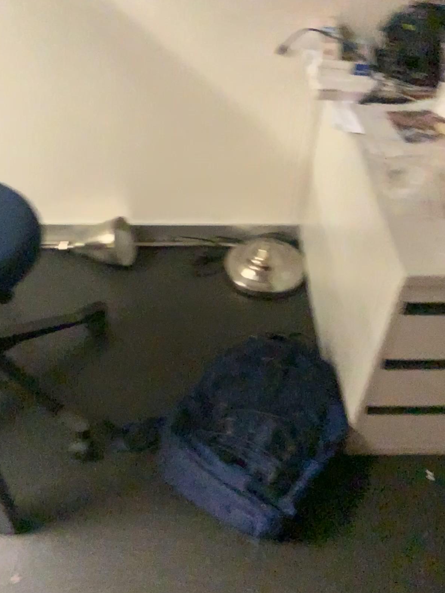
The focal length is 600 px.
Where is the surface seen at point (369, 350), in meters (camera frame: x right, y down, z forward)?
(0.29, 0.11, 1.20)

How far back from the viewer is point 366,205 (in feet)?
4.02

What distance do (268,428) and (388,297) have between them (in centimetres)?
42

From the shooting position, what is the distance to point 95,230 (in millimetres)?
1912

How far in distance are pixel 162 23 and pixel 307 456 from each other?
1.10 metres

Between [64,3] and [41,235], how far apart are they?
740mm

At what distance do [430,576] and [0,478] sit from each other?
0.93 metres

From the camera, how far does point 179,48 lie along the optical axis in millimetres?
1527

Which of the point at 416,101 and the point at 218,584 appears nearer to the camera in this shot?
the point at 218,584

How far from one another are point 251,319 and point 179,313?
0.22 metres

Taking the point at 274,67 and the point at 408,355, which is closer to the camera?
the point at 408,355

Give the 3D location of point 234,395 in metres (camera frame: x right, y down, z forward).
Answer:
(0.03, 0.23, 1.40)

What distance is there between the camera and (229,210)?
1.91 metres

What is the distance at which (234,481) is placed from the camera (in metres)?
1.24

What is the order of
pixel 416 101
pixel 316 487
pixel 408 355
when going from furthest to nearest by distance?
pixel 416 101 > pixel 316 487 > pixel 408 355

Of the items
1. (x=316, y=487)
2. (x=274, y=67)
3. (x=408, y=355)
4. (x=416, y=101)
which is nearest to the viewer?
(x=408, y=355)

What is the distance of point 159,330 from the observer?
1.71 m

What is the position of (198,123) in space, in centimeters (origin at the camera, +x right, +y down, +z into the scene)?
(-7, -49, 168)

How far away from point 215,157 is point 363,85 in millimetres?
483

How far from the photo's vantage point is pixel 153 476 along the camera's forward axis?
1.40 metres

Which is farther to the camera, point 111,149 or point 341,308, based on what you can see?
point 111,149

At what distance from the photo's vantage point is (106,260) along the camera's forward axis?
6.20 ft

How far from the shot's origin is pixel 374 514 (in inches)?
53.3
